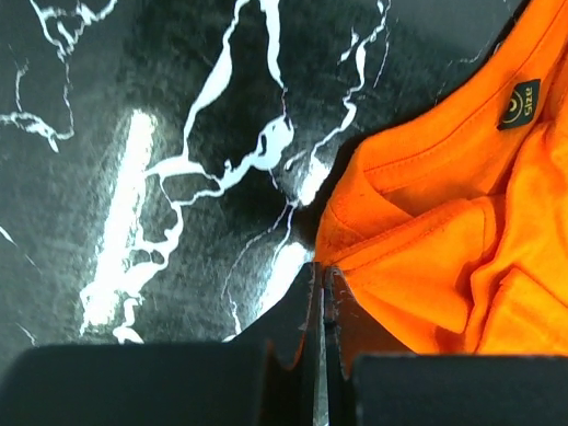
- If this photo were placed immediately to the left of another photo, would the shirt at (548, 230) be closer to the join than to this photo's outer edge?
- yes
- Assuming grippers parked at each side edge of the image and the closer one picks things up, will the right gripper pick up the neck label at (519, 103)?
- yes
